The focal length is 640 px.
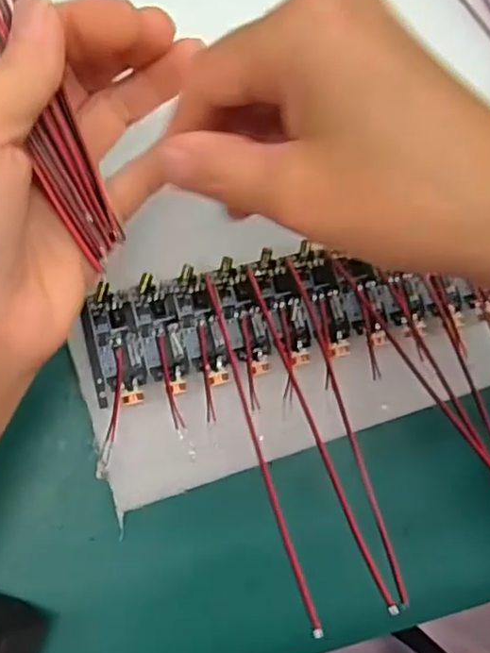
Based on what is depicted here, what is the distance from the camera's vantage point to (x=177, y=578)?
23.8 centimetres

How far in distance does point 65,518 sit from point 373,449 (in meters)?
0.121

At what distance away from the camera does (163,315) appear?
0.237m

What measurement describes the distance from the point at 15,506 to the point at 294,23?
0.189 m

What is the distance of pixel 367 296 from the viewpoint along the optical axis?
0.818ft

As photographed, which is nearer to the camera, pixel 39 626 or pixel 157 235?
pixel 39 626

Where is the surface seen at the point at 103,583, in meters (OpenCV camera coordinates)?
(-0.052, 0.095, 0.233)

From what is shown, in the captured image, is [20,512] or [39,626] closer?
[39,626]

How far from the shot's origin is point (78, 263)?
19.6 cm

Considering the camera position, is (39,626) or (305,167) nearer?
(305,167)

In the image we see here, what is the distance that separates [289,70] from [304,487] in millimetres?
156

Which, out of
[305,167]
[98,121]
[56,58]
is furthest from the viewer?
[98,121]

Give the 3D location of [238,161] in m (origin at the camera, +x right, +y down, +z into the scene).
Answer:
(-0.002, -0.042, 0.163)

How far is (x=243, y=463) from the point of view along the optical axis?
9.30 inches

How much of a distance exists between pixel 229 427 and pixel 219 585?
0.060 metres

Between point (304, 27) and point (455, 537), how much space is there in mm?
192

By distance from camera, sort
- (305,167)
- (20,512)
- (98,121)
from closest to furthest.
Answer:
(305,167) < (98,121) < (20,512)

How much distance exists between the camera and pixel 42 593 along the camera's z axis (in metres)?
0.230

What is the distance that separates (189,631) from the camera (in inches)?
9.42

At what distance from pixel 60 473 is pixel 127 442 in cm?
3.0

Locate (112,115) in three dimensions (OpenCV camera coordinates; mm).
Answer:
(-44, -70, 214)

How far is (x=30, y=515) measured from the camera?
9.26 inches

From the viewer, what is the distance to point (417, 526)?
25.0 cm
